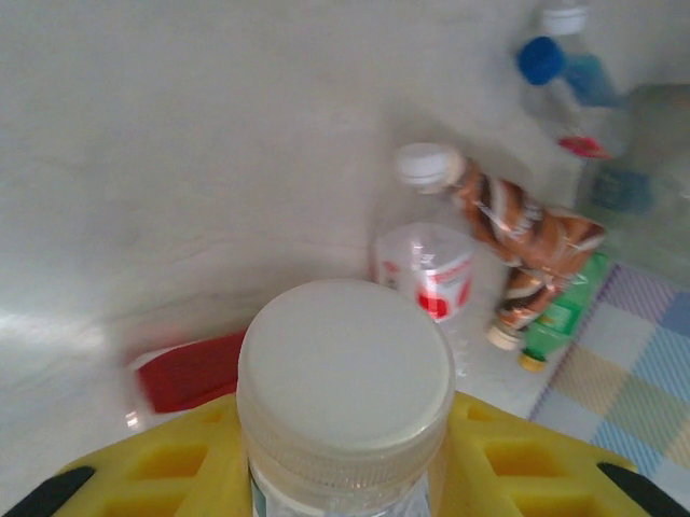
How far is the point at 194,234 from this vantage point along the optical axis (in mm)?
239

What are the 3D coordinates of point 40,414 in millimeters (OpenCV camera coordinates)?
(-161, 83, 225)

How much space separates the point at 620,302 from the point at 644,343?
2.89 inches

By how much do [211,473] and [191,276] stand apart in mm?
192

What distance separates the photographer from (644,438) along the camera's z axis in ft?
2.12

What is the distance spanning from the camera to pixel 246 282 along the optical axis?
272 mm

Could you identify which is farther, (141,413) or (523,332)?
(523,332)

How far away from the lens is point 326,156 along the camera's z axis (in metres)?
0.27

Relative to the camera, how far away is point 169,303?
24.6cm

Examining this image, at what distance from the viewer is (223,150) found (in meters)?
0.23

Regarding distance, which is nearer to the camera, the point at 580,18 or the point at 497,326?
the point at 580,18

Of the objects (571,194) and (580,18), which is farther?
(571,194)

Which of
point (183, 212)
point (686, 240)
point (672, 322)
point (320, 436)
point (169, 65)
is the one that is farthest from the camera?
point (672, 322)

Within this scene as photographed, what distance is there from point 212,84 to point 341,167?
98mm

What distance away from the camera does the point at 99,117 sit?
192 millimetres

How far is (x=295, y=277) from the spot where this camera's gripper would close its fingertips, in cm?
20.5

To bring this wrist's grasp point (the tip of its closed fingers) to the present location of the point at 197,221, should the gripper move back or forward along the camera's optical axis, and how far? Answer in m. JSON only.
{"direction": "forward", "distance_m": 0.145}

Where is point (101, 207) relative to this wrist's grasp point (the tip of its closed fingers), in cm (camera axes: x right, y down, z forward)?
(-11.7, -6.1, 11.3)

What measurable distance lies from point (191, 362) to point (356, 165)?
0.537 ft

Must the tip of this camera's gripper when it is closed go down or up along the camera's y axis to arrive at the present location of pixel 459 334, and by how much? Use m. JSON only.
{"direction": "down", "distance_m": 0.045}

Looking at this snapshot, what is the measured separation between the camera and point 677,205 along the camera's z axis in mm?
419

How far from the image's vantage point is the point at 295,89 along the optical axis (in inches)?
9.55

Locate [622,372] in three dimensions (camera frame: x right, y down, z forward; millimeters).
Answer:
(463, 184, 684)

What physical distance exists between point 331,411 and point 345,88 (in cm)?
23.3

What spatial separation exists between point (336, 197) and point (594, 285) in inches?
13.88

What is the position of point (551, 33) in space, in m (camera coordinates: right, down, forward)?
(0.168, -0.179, 0.331)

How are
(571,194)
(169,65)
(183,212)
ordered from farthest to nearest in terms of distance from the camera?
(571,194) > (183,212) > (169,65)
